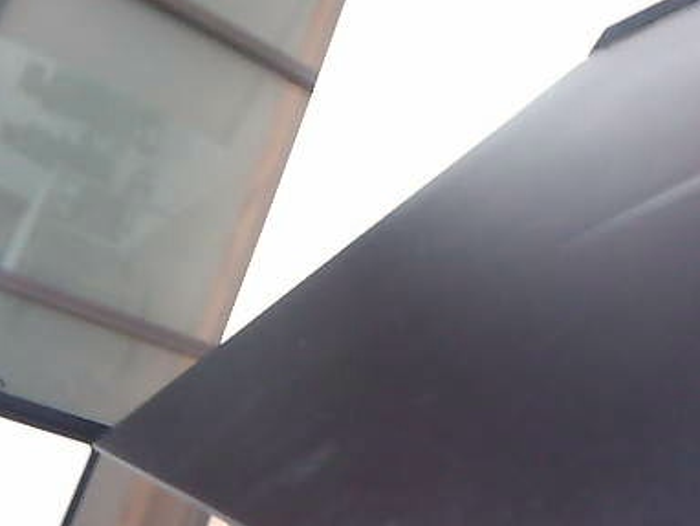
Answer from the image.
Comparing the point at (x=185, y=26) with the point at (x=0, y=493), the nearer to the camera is the point at (x=0, y=493).
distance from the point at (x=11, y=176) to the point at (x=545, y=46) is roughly 2.1 m
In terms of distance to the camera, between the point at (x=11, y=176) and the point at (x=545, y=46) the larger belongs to the point at (x=11, y=176).
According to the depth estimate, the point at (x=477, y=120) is 0.5 m from the camera.
